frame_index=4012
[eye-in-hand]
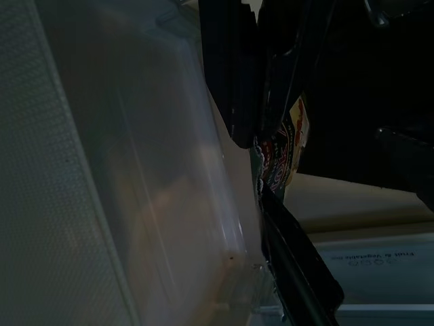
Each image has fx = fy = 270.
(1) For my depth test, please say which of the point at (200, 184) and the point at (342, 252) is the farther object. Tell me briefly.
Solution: The farther one is the point at (342, 252).
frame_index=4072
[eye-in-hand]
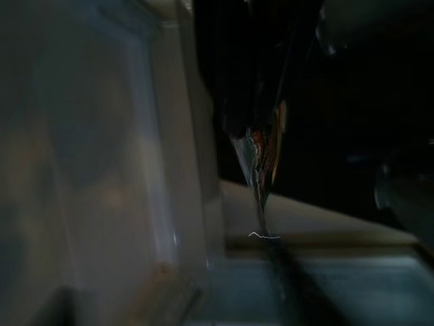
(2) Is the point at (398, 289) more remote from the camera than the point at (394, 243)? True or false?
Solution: false
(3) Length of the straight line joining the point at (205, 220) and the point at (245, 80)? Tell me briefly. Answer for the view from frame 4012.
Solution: Around 39.0 cm, point to point.
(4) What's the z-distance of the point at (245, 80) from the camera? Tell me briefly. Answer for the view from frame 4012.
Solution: Estimated at 7.2 cm.
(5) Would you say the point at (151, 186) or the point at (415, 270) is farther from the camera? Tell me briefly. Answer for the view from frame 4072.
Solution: The point at (415, 270) is more distant.
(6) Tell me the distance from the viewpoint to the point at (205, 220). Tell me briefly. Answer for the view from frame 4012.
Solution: About 44.6 cm from the camera.
